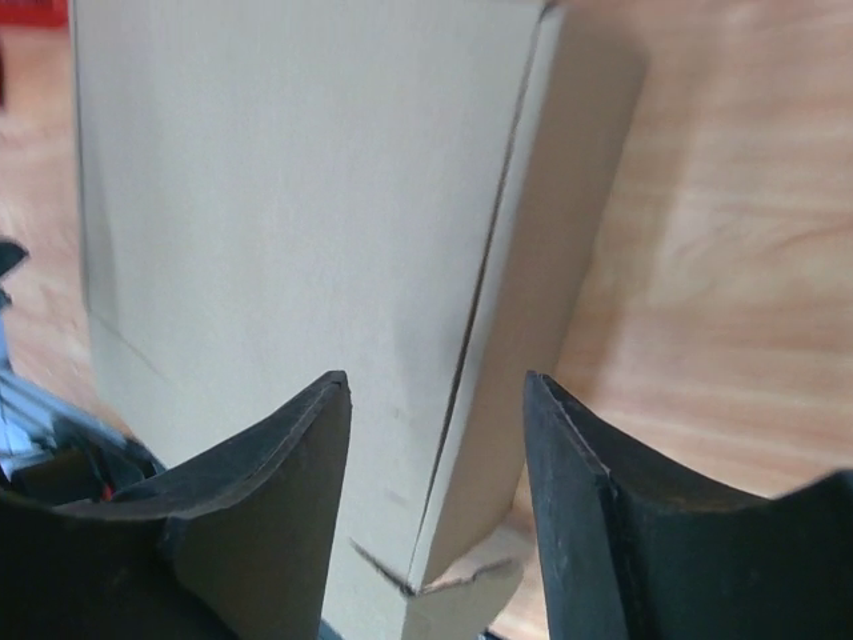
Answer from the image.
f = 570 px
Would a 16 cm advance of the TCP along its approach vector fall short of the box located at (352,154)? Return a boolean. false
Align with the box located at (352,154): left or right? Left, no doubt.
